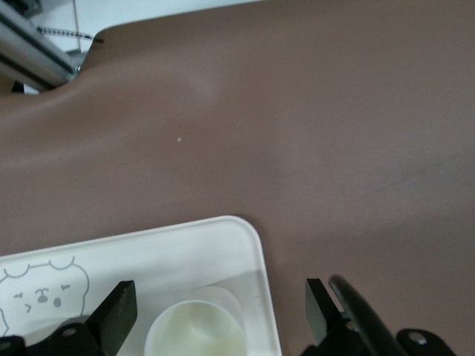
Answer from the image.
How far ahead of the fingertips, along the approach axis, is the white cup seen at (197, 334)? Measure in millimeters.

108 mm

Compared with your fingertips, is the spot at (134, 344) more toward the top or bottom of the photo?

Bottom

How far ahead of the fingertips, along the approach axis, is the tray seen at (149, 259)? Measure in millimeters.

127 mm

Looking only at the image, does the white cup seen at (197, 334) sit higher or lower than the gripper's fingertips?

Lower

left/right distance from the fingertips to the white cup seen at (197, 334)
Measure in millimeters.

Left: 30 mm

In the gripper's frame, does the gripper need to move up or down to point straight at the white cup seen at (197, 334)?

Down

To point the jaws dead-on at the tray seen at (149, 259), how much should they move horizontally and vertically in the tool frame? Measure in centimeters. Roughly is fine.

Left: 8 cm, down: 4 cm

